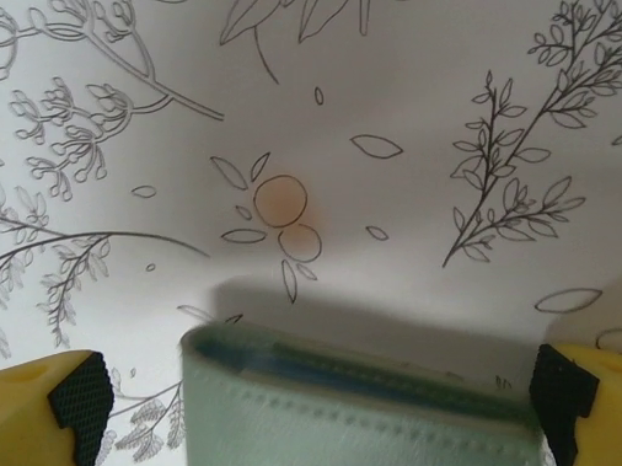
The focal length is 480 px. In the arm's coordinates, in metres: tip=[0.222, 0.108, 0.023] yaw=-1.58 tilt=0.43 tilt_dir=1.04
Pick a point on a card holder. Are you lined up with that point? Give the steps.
Card holder: at (283, 408)
Spot straight below the gripper: (344, 334)
Gap right in the image ≈ -0.009 m
Gap up in the image ≈ -0.012 m
Image right, in the arm's axes = (cos(yaw), sin(yaw)) = (cos(-1.58), sin(-1.58)) = (-0.009, -1.000)
Image up, in the arm's axes = (-sin(yaw), cos(yaw)) = (1.000, -0.009)
Move = gap right × image right + gap up × image up = -0.009 × (-0.009, -1.000) + (-0.012) × (1.000, -0.009) = (-0.012, 0.009) m
Goal = tip + move = (0.222, 0.108) + (-0.012, 0.009) = (0.210, 0.117) m
Distance to move = √((-0.012)² + 0.009²) = 0.015 m
Lined up (within 0.02 m)? 0.015 < 0.02, so yes
